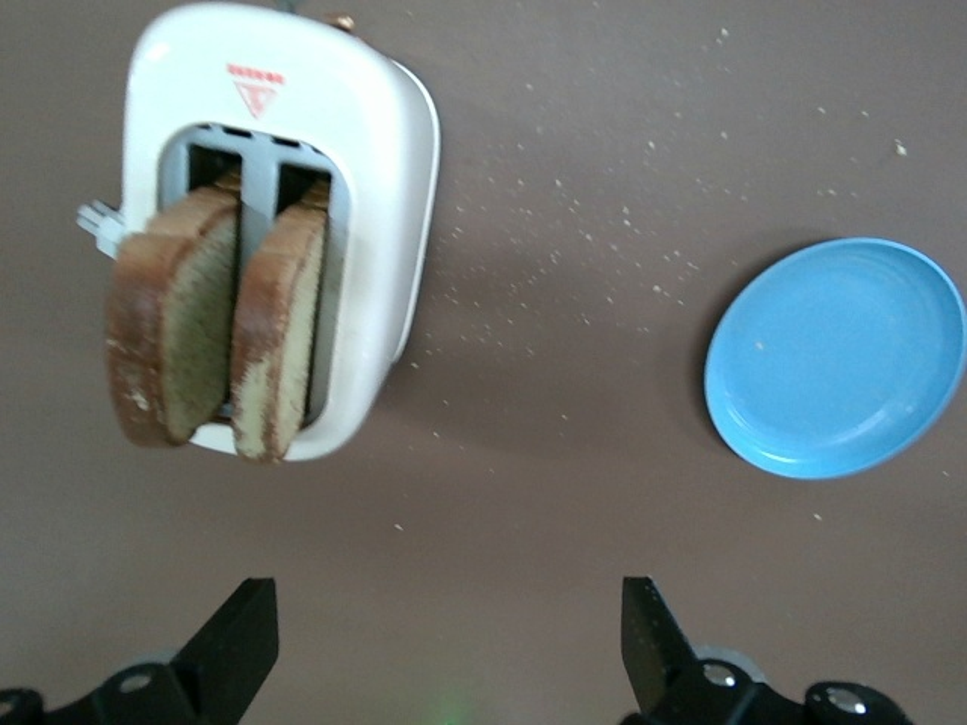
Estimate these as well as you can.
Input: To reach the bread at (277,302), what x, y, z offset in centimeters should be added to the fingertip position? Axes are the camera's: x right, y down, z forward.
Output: (-6.8, -8.7, 5.3)
